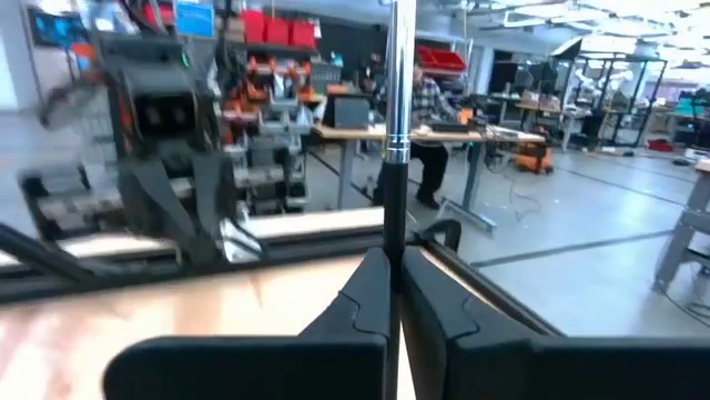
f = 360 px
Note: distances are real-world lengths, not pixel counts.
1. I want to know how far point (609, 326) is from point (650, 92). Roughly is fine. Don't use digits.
four hundred seventy-three centimetres
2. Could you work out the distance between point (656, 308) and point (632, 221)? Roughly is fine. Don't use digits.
one hundred sixty centimetres
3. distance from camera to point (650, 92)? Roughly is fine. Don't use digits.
four hundred ninety-eight centimetres
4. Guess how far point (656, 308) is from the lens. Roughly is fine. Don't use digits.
two hundred four centimetres
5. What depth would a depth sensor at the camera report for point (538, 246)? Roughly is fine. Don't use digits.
two hundred sixty-seven centimetres
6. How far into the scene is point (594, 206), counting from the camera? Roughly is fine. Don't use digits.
three hundred sixty-four centimetres
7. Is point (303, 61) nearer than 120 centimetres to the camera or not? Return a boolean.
false
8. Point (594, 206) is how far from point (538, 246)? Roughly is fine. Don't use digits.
one hundred forty-seven centimetres
